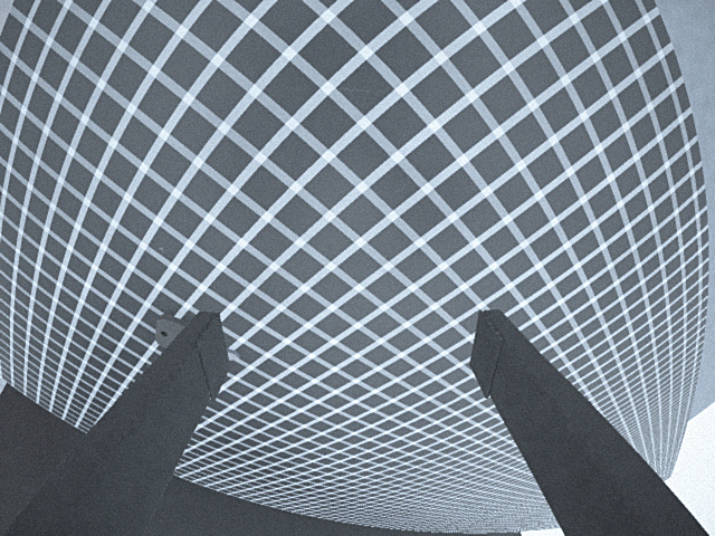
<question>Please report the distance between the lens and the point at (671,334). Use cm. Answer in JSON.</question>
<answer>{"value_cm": 18.9}</answer>
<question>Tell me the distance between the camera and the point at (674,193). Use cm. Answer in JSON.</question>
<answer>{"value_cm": 11.9}</answer>
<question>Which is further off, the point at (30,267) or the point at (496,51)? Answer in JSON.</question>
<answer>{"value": "point at (30,267)"}</answer>
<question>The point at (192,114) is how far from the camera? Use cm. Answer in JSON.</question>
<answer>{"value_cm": 9.9}</answer>
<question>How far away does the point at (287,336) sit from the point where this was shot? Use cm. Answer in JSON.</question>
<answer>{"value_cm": 16.4}</answer>
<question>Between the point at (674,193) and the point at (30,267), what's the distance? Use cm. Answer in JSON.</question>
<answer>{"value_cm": 33.1}</answer>
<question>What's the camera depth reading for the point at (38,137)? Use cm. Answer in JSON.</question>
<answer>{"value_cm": 9.4}</answer>
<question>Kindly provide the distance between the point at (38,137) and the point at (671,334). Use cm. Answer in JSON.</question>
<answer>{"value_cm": 39.3}</answer>
